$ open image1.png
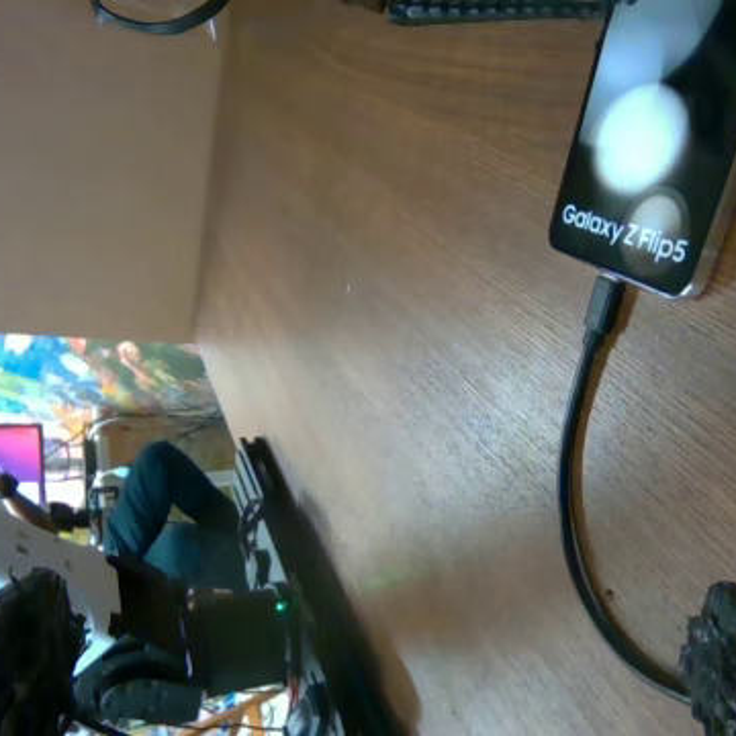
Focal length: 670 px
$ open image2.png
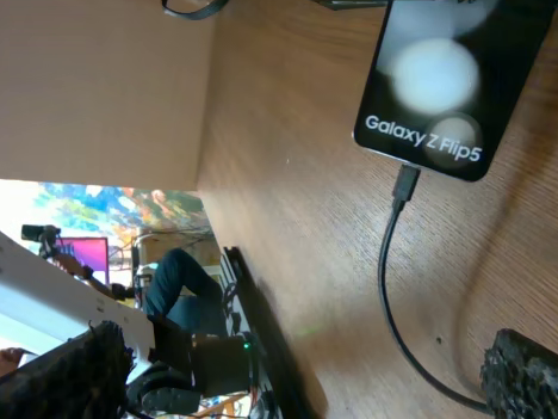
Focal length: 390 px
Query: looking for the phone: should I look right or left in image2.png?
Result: right
